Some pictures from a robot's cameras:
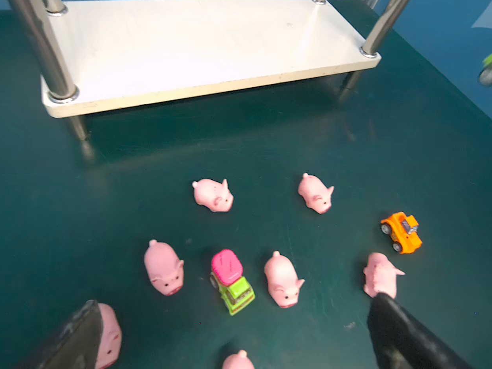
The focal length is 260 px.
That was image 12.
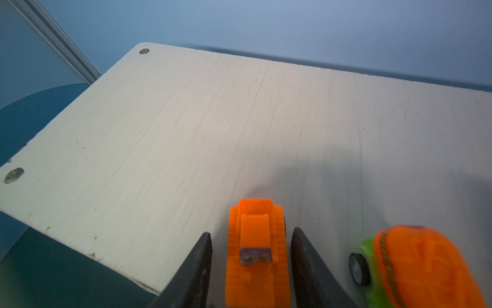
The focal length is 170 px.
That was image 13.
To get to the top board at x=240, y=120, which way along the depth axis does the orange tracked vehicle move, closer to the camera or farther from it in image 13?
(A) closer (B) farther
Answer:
(B) farther
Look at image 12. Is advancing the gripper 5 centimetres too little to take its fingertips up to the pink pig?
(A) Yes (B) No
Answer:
(A) Yes
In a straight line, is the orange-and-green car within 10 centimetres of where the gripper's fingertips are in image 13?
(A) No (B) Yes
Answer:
(B) Yes
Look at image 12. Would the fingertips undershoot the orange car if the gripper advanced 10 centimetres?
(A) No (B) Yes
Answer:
(B) Yes
